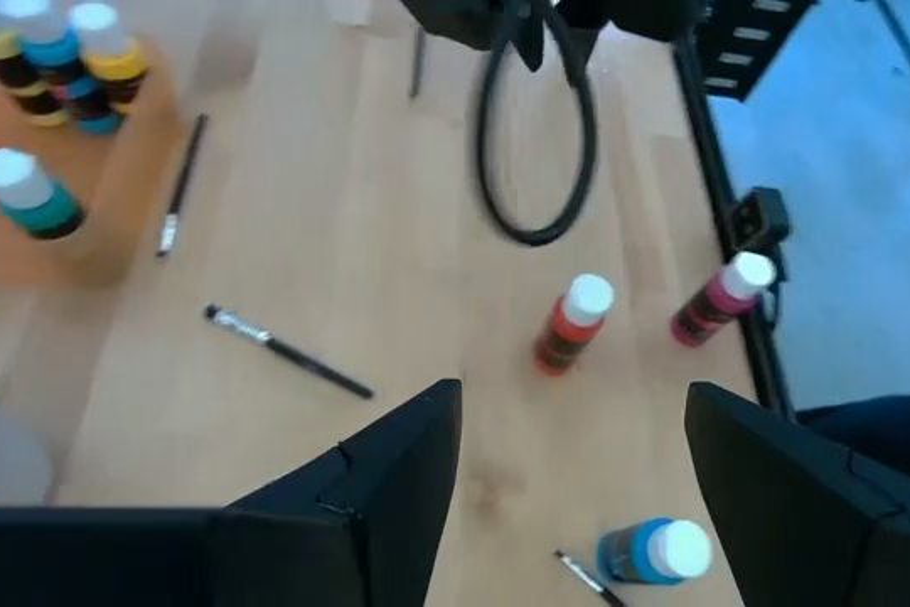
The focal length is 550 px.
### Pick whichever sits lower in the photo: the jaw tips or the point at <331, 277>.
the jaw tips

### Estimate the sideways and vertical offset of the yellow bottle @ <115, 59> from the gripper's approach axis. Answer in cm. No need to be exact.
29 to the left and 9 up

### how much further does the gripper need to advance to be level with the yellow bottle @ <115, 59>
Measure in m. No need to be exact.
0.31

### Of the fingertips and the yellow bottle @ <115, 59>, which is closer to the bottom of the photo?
the fingertips

